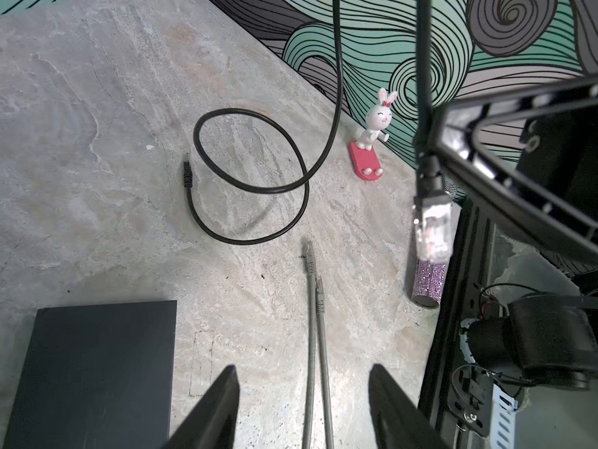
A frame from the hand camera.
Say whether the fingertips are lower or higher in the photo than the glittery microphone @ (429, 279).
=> Lower.
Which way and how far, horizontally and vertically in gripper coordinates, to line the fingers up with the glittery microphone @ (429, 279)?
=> 18.3 cm right, 13.0 cm down.
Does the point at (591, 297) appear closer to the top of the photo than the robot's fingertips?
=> Yes.
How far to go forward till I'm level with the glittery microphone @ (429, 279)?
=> Approximately 22.6 cm.
